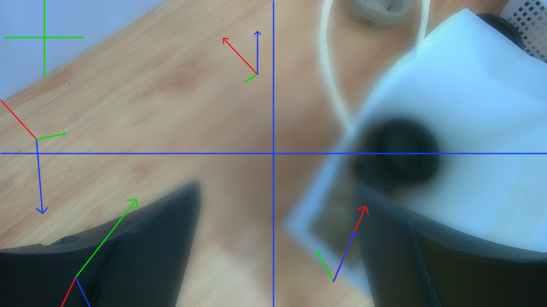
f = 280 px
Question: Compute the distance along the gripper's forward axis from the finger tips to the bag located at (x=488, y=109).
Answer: Roughly 5.0 in.

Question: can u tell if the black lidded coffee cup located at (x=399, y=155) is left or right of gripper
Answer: Right.

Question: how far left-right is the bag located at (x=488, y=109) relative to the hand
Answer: Right 8.1 in.

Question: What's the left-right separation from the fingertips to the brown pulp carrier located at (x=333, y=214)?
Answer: Right 3.4 in.

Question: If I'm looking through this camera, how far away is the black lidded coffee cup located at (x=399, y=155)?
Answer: Roughly 13.0 in.

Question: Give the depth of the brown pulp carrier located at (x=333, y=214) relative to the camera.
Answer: Roughly 17.0 in.

